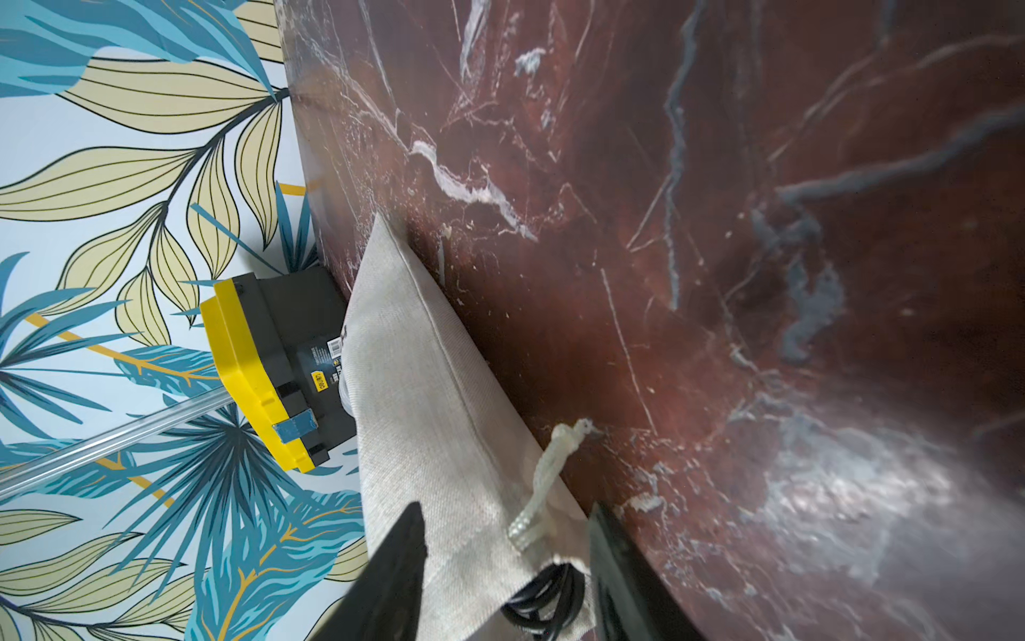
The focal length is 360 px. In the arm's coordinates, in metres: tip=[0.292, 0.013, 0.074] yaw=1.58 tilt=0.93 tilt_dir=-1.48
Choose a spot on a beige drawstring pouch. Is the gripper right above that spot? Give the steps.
Beige drawstring pouch: at (450, 452)
Where the gripper would land: (655, 407)
Error right in the picture: about -0.048 m
Error up in the picture: about -0.028 m
Picture right, in the arm's axes = (cos(yaw), sin(yaw)) = (cos(1.58), sin(1.58)) = (-0.009, 1.000)
Picture up, in the arm's axes = (-sin(yaw), cos(yaw)) = (-1.000, -0.009)
Move = error right * picture right + error up * picture up = -0.048 * (-0.009, 1.000) + (-0.028) * (-1.000, -0.009) = (0.028, -0.048) m
Goal = tip + move = (0.292, 0.013) + (0.028, -0.048) = (0.320, -0.035) m
Length of the move = sqrt(0.028^2 + (-0.048)^2) = 0.056 m
Lined up (within 0.02 m)? 0.056 >= 0.02, so no
